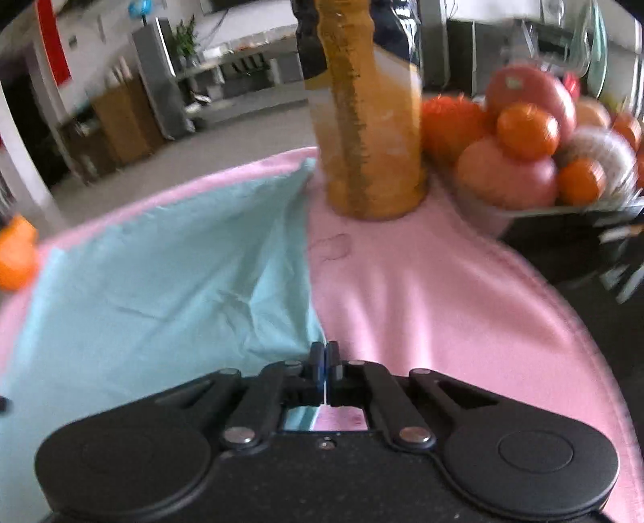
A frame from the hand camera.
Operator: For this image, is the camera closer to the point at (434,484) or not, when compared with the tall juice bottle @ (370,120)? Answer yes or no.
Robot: yes
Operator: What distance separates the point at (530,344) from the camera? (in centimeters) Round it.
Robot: 13 cm
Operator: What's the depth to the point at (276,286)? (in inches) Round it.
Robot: 7 in
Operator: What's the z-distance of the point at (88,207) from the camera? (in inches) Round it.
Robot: 56 in
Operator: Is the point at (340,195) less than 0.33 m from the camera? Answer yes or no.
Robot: yes
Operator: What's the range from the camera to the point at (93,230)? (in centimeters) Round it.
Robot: 31 cm
